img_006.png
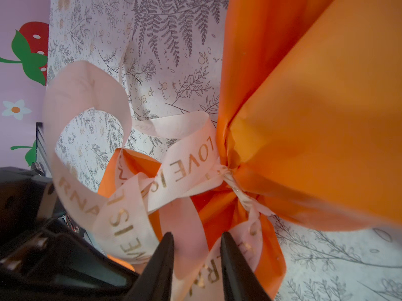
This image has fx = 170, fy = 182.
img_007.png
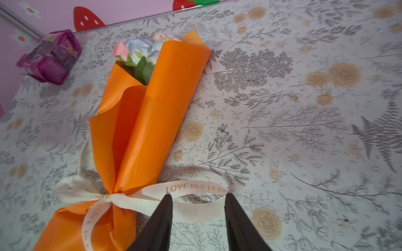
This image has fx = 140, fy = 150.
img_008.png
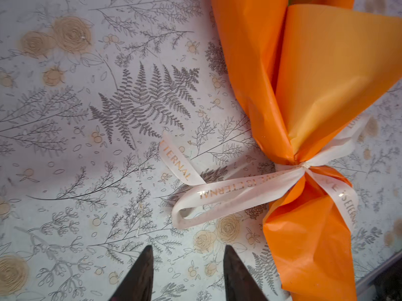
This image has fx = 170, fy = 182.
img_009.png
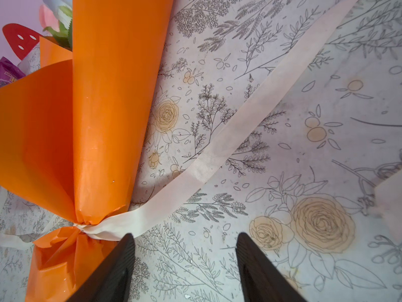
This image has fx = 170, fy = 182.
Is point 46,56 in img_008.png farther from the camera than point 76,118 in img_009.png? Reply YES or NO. YES
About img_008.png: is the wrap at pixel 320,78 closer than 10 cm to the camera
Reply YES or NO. NO
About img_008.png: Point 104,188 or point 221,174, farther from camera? point 221,174
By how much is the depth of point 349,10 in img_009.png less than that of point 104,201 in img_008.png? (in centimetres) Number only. 5.0
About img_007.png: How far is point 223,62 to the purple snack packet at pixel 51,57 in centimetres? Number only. 52.1
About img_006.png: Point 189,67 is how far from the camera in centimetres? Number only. 17.5
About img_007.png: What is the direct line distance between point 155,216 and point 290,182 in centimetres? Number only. 21.9
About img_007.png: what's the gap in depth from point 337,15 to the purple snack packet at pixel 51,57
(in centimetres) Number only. 15.1
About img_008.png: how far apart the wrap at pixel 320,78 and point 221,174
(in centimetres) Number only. 15.9
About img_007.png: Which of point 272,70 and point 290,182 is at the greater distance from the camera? point 272,70
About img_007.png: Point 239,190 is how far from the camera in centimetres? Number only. 23.0
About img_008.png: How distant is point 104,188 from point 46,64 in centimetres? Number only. 15.3
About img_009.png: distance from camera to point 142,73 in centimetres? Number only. 17.4
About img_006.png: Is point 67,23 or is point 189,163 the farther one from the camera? point 67,23
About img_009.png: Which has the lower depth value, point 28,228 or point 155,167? point 155,167
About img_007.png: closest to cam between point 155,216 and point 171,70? point 155,216
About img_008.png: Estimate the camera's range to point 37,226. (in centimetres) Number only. 17.2
